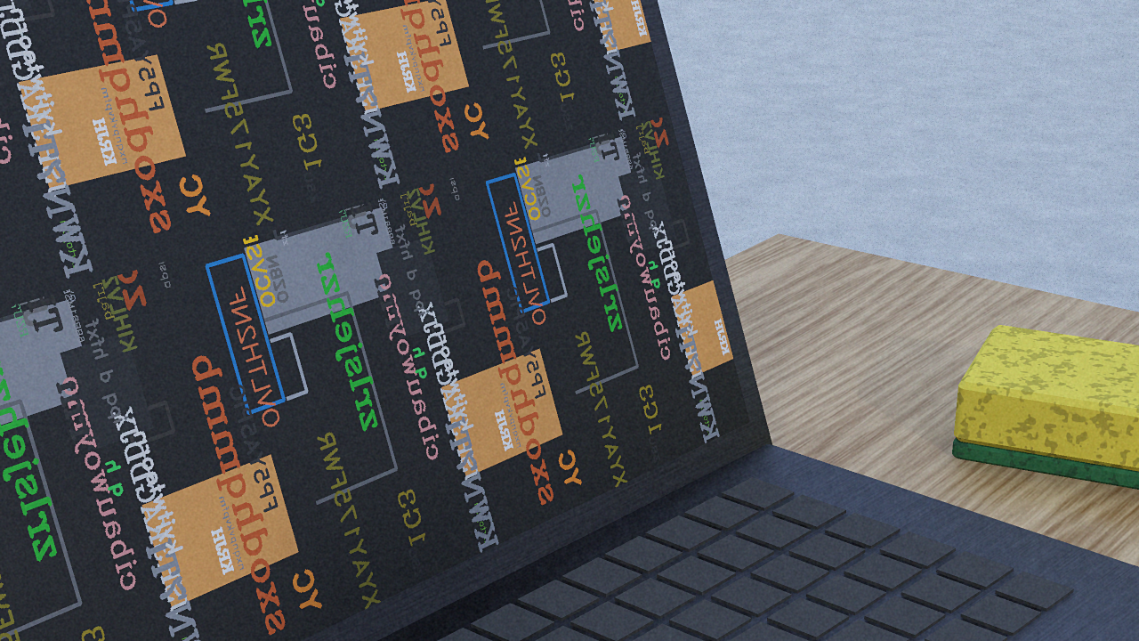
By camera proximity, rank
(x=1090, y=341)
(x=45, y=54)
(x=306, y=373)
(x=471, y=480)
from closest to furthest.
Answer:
(x=45, y=54)
(x=306, y=373)
(x=471, y=480)
(x=1090, y=341)

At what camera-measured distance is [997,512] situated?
666 millimetres

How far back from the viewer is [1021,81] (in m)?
3.948

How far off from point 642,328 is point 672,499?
2.10 inches

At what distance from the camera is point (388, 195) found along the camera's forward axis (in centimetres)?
57.5

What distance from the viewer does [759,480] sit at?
0.653 metres

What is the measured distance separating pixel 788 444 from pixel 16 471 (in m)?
0.308

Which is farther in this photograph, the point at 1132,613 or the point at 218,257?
the point at 1132,613

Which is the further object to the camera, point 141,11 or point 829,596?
point 829,596

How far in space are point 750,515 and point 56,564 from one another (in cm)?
22.5

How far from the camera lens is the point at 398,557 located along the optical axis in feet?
1.842

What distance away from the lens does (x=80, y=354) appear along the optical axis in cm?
49.7

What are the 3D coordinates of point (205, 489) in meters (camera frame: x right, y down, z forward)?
(-0.090, 0.042, 0.519)

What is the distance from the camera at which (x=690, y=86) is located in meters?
3.846

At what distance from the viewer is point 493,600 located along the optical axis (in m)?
0.576

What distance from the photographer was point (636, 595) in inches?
22.79

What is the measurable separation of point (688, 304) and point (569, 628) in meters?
0.139

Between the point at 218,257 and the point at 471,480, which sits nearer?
the point at 218,257

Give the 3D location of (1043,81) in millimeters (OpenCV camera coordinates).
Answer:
(896, -452, 3952)

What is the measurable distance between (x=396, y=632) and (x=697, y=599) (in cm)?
8.5

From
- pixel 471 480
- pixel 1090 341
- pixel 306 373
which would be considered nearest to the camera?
pixel 306 373

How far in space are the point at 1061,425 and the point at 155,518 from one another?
1.043ft

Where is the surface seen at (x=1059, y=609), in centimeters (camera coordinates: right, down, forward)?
(13.6, 8.0, 57.9)
